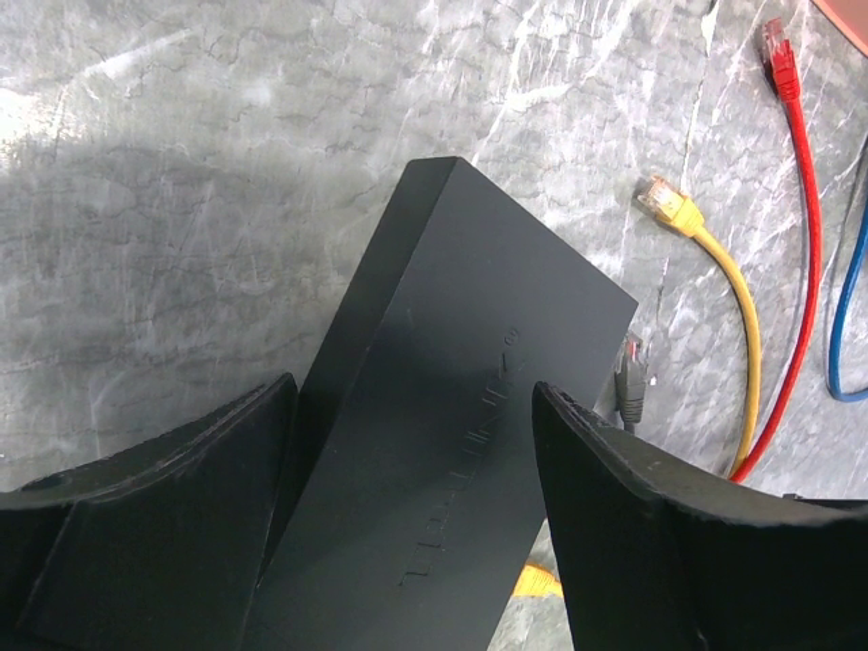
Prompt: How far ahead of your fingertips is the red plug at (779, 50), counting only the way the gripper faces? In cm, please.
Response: 18.8 cm

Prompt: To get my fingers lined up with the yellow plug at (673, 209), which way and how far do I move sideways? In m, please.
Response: 0.107 m to the right

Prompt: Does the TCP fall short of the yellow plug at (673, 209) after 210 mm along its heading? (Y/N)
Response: N

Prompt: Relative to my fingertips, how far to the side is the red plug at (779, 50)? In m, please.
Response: 0.172 m to the right

